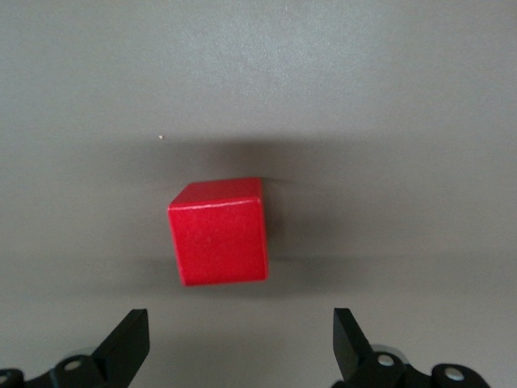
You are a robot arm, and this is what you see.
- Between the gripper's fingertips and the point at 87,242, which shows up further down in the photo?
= the gripper's fingertips
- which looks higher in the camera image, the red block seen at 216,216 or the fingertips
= the red block seen at 216,216
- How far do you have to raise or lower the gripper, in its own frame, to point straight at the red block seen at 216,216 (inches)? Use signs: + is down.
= -2.0
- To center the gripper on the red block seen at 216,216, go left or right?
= left
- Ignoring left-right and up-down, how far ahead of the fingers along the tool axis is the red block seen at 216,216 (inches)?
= 0.3
